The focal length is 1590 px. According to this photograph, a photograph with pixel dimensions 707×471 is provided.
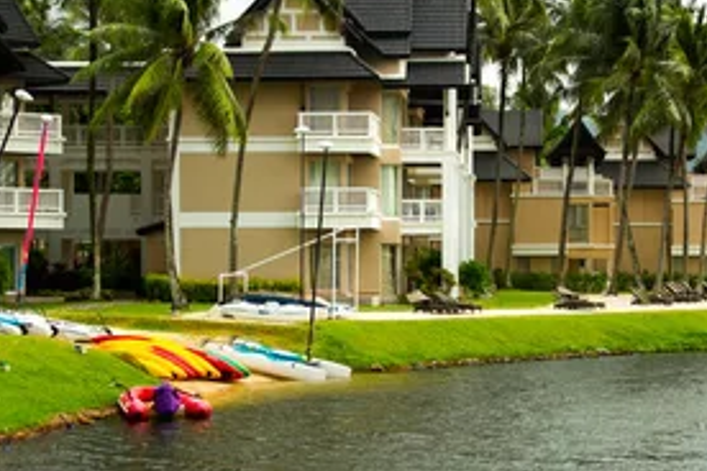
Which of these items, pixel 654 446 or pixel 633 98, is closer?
pixel 654 446

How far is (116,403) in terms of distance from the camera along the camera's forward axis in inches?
1561

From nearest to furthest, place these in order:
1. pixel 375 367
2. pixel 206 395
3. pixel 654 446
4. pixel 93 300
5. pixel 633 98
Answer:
pixel 654 446
pixel 206 395
pixel 375 367
pixel 93 300
pixel 633 98

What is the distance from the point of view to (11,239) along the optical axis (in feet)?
212

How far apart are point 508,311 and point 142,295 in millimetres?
15250

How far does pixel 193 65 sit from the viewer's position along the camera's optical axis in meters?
56.8

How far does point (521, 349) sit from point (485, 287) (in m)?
17.5

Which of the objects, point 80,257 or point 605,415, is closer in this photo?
point 605,415

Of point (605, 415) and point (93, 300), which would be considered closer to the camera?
point (605, 415)

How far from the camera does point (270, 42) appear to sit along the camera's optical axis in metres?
59.8

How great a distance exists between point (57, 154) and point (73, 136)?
5362mm

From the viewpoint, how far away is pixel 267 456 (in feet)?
105

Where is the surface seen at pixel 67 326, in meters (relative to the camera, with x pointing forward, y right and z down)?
(47.92, -8.49, 2.72)

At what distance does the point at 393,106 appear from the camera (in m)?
68.5

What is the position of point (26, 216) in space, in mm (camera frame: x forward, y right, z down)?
(63266, -12773, -738)

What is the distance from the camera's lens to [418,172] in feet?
244

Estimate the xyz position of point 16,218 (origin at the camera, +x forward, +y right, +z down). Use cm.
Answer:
(6275, -1306, -63)

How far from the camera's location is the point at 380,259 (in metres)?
67.0

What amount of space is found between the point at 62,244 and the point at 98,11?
1094cm

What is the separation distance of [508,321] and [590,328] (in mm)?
3978

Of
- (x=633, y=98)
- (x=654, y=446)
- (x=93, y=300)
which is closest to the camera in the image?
(x=654, y=446)

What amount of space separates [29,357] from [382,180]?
94.2 feet

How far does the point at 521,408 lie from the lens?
41.7 m
